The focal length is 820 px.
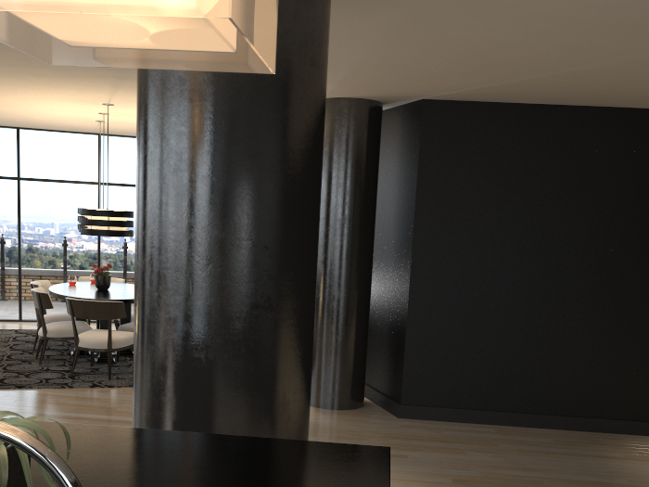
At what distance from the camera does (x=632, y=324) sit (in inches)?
274

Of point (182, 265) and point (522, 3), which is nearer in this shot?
point (182, 265)

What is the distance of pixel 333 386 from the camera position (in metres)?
7.32

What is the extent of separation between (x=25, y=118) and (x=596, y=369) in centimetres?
745

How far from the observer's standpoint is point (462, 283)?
7077 mm

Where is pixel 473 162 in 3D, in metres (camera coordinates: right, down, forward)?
(1.25, -0.66, 7.05)

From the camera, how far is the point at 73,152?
12003mm

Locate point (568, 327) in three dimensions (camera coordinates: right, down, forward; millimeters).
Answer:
(2097, 723, 7012)

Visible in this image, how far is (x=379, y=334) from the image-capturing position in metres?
7.71

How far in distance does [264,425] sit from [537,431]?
4.09 meters

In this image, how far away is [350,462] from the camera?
216cm

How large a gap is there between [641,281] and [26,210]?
8.51 meters

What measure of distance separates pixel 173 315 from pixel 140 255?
290mm

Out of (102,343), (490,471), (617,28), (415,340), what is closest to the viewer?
(617,28)

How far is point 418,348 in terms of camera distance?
23.4 feet

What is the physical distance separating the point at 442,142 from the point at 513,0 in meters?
3.13

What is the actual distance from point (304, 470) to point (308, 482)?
10 centimetres

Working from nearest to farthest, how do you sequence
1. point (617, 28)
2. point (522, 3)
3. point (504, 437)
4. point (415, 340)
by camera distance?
point (522, 3) < point (617, 28) < point (504, 437) < point (415, 340)

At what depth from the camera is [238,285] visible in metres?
3.39

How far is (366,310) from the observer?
24.4 feet

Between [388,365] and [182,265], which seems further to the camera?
[388,365]

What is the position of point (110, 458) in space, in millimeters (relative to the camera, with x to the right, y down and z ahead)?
(-559, 558, 2078)

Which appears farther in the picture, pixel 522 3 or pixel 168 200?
pixel 522 3
